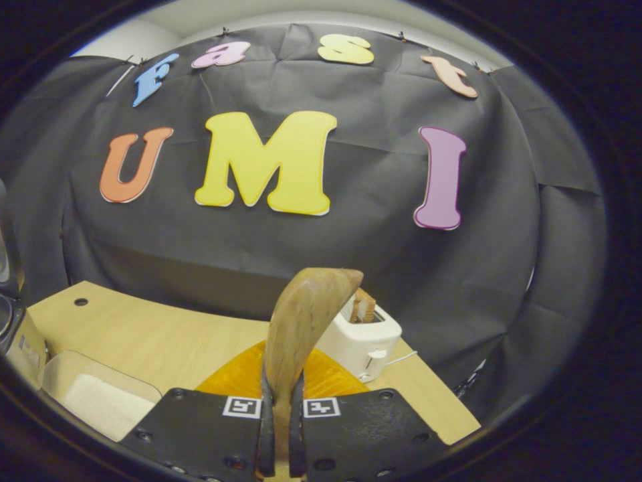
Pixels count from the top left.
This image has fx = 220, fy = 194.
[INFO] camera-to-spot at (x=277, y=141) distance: 19.3 in
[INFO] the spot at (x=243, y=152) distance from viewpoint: 19.4 in
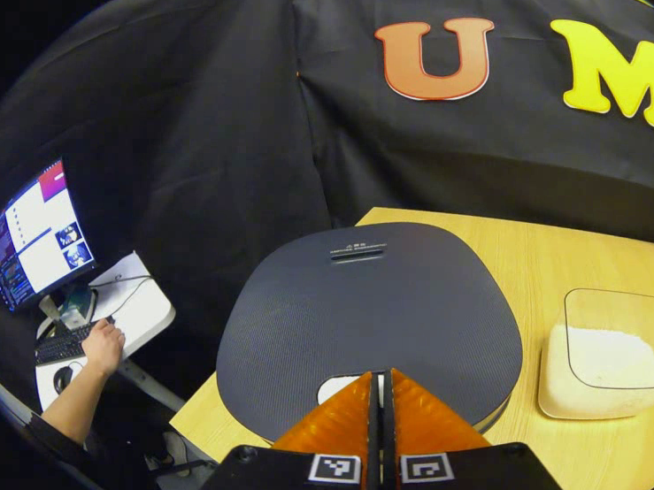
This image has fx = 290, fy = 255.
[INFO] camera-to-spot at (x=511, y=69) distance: 15.5 in
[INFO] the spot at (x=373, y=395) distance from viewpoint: 4.2 in
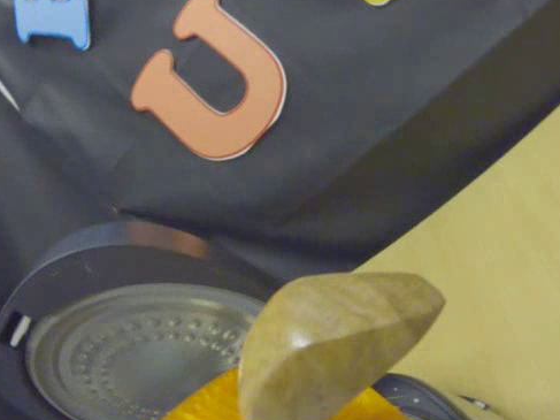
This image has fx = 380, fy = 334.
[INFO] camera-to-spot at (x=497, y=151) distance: 23.2 in
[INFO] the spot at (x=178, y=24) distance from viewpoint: 23.6 in
